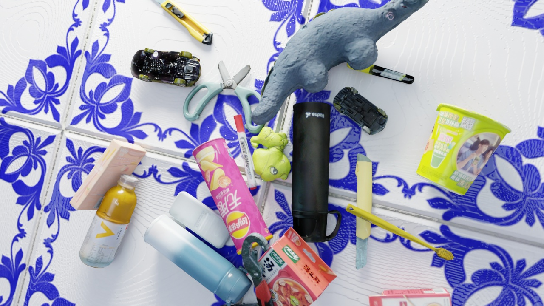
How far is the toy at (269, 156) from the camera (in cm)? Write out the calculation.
Edge pixels: (269, 126), (269, 181)
Actual span parallel to the image plane ~ 10.4 cm
Span in the image = 181 - 126 = 55 px
Focal length ~ 390 px
Depth = focal length * actual span / span in the image = 390 * 10.4 / 55 = 73.7 cm
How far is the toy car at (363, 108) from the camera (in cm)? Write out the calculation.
Edge pixels: (337, 93), (384, 128)
Actual span parallel to the image plane ~ 10.5 cm
Span in the image = sqrt((384 - 337)**2 + (128 - 93)**2) = 59 px
Depth = focal length * actual span / span in the image = 390 * 10.5 / 59 = 69.4 cm
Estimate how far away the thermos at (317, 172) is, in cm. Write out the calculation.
Edge pixels: (305, 102), (319, 242)
Actual span parallel to the image plane ~ 25.3 cm
Span in the image = sqrt((319 - 305)**2 + (242 - 102)**2) = 141 px
Depth = focal length * actual span / span in the image = 390 * 25.3 / 141 = 70.0 cm
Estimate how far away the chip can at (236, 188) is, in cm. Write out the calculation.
Edge pixels: (220, 137), (268, 240)
Actual span parallel to the image plane ~ 21.2 cm
Span in the image = sqrt((268 - 220)**2 + (240 - 137)**2) = 114 px
Depth = focal length * actual span / span in the image = 390 * 21.2 / 114 = 72.5 cm
